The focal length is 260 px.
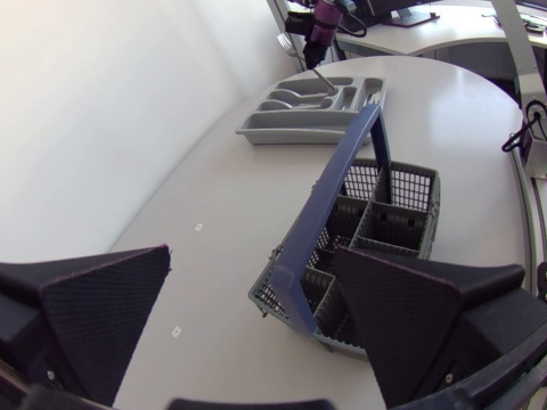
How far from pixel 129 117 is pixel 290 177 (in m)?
0.487

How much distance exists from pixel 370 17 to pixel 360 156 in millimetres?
1132

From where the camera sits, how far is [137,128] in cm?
65.1

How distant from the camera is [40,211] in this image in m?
0.442

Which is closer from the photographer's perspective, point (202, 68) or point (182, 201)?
point (182, 201)

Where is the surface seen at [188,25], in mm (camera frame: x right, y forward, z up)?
(-289, 716, 633)

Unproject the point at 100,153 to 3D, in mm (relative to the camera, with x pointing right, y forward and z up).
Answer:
(-460, 569, 133)

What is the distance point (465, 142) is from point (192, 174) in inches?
27.29

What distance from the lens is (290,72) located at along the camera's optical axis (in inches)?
50.81

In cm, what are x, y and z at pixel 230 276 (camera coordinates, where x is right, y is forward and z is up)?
(-7.1, 42.7, -12.3)

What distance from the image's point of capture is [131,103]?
24.31 inches

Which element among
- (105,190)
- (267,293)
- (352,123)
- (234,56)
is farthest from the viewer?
(234,56)

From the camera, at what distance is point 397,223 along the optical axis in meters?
0.288

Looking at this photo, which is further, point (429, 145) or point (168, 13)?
point (168, 13)

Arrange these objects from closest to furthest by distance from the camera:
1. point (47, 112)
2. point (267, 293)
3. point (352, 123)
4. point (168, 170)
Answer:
point (352, 123), point (267, 293), point (47, 112), point (168, 170)

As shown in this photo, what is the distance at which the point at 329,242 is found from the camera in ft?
1.230

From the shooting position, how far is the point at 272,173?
1.869 ft

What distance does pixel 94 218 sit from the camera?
57.4cm

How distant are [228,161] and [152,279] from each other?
0.616 metres

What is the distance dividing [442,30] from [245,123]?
1.091 metres

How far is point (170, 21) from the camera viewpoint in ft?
2.139

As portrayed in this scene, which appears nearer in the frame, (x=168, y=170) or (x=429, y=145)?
(x=429, y=145)

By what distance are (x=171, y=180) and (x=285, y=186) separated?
0.385 meters
